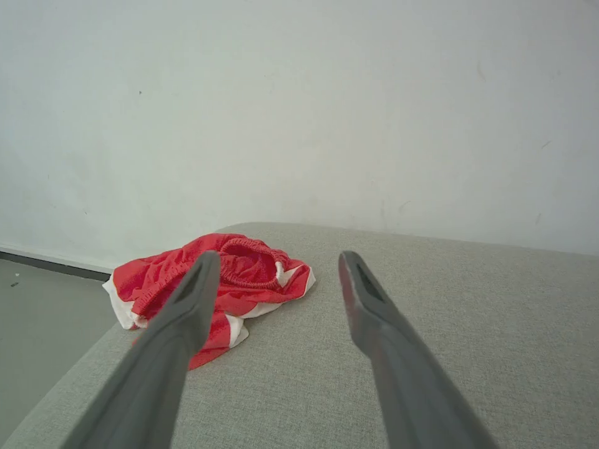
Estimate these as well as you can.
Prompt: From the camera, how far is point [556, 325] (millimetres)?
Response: 273 mm

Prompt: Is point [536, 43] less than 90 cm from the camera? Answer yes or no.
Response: Yes

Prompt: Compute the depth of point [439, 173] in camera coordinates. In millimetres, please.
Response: 556 mm

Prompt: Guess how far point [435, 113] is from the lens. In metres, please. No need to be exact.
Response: 0.51 m

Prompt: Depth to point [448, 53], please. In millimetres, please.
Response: 458 mm

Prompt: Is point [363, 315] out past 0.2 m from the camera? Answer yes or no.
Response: No

